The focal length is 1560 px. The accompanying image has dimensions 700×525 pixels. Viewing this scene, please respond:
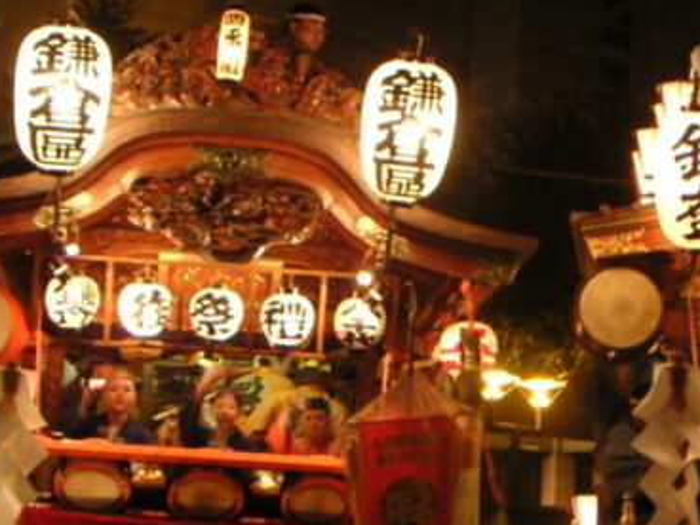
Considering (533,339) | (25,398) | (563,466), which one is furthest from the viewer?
(563,466)

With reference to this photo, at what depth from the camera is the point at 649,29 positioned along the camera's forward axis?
43.2 meters

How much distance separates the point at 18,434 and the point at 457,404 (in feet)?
12.3

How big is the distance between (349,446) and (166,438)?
2.32 m

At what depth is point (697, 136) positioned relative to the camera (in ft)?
42.8

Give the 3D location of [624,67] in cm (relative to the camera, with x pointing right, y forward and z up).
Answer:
(753, 4247, 535)

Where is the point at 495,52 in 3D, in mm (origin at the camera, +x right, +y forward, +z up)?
(3863, 41353, 5578)

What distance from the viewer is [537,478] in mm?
39319

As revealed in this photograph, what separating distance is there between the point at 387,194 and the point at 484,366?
278 centimetres

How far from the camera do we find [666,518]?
1246 centimetres

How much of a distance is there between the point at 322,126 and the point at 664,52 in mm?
30673

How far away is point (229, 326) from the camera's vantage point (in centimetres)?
1548

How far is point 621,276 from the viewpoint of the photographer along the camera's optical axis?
1354 centimetres

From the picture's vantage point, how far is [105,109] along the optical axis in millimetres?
14114

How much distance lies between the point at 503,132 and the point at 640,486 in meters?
22.2

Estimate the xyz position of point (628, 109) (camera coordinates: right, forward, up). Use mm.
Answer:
(7562, 42020, 4167)

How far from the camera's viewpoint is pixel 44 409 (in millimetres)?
15038

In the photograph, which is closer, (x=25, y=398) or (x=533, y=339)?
(x=25, y=398)

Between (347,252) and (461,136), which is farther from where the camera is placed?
(461,136)

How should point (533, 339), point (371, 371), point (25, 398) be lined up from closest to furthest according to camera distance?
point (25, 398) → point (371, 371) → point (533, 339)

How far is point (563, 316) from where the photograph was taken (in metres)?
30.7

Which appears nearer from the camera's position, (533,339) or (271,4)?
(533,339)

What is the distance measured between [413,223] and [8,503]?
438 cm
